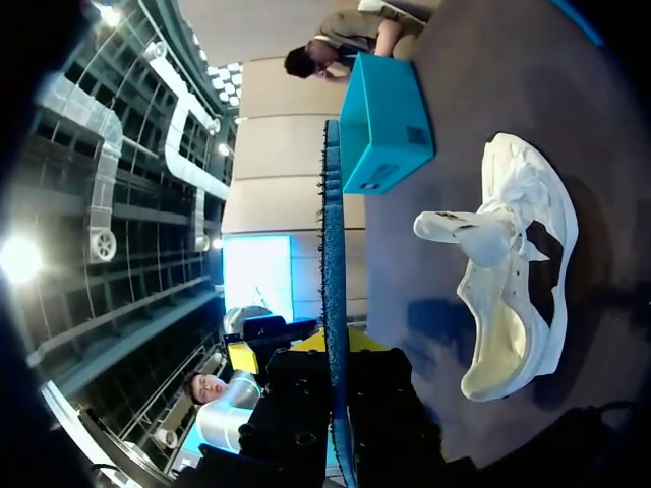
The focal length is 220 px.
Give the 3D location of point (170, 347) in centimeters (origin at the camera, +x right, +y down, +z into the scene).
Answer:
(-429.2, 245.8, 373.7)

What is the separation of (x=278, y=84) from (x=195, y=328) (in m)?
6.272

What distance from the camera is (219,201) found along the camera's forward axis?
560.0cm

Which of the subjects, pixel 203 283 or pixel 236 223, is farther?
pixel 203 283

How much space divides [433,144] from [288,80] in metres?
2.520

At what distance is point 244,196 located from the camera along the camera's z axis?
201.8cm

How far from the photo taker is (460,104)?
268mm

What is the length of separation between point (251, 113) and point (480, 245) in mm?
2753

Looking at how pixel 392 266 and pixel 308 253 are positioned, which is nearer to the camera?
pixel 392 266

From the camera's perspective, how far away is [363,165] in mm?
456

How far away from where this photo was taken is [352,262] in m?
2.079

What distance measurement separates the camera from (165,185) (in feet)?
12.569

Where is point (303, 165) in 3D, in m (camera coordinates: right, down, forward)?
(-0.391, -0.914, 2.159)

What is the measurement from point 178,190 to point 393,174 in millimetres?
6040

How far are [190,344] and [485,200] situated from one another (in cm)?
684.2

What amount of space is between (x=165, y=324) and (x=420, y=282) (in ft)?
18.720

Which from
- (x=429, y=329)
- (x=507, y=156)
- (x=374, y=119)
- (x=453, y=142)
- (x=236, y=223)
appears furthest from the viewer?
(x=236, y=223)

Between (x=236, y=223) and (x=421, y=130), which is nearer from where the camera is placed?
(x=421, y=130)

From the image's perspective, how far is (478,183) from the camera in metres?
0.272

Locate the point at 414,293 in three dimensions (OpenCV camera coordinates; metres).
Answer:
(0.188, 0.109, 0.513)

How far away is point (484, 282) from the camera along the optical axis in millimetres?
177

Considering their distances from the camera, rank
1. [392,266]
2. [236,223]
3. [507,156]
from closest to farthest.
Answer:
[507,156] < [392,266] < [236,223]

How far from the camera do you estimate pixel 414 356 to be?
1.627 feet
